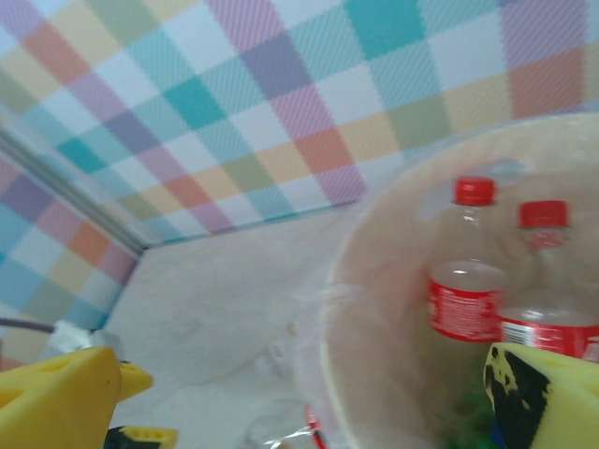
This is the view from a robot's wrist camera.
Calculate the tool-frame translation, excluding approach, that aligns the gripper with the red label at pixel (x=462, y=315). right by 0.131 m, then down by 0.120 m
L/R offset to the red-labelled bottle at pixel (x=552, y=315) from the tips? right by 0.170 m
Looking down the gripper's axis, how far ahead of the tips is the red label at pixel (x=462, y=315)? around 0.162 m
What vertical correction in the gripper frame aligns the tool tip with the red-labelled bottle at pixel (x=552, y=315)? down by 0.089 m
